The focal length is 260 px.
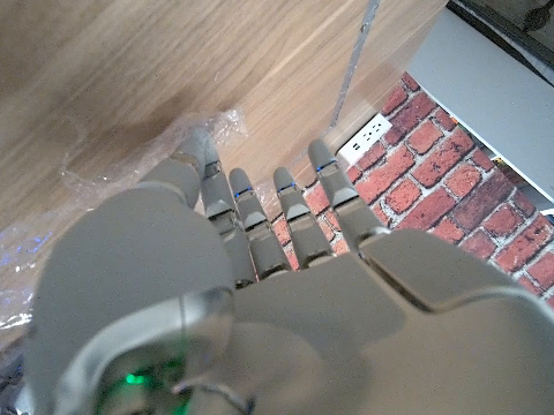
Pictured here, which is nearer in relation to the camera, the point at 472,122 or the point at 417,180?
the point at 417,180

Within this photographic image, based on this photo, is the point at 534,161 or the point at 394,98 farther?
the point at 534,161

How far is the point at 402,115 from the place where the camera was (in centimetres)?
75.5

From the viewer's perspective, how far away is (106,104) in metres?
0.120

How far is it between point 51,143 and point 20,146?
0.47 inches

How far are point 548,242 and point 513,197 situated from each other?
0.403 feet

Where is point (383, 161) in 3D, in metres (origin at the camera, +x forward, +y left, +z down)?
(0.734, -0.283, -0.112)

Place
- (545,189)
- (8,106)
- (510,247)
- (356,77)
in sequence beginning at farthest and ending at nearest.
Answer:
(545,189), (510,247), (356,77), (8,106)

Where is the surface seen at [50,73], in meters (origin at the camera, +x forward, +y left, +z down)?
(0.093, 0.090, -0.049)

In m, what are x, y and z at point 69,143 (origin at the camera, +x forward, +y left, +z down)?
(0.119, 0.104, -0.030)

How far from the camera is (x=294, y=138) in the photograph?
1.186ft

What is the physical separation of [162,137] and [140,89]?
0.114ft

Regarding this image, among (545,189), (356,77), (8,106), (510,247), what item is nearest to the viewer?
(8,106)

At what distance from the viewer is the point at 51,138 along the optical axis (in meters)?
0.110

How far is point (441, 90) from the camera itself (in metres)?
1.453

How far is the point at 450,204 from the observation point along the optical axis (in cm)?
71.3

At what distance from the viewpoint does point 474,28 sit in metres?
1.513

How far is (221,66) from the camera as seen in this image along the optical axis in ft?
0.526

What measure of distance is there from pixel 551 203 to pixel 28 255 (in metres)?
1.921

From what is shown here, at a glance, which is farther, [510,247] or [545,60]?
[545,60]

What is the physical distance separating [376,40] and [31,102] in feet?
1.130

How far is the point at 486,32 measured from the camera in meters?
1.497

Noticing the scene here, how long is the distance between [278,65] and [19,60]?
0.537 feet
